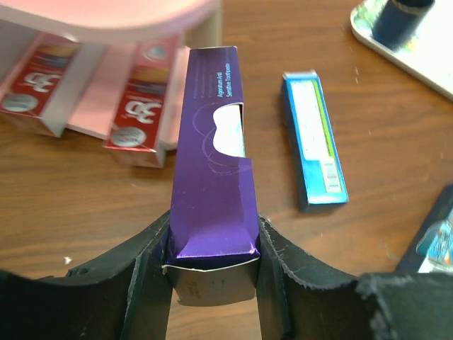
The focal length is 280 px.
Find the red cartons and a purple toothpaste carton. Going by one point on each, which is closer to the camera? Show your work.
Red cartons: pixel (134, 106), depth ≈ 31.3 cm
Purple toothpaste carton: pixel (212, 177), depth ≈ 13.4 cm
Depths: 13.4 < 31.3
Answer: purple toothpaste carton
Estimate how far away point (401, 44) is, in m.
0.447
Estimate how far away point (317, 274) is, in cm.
7.1
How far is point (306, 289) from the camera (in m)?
0.052
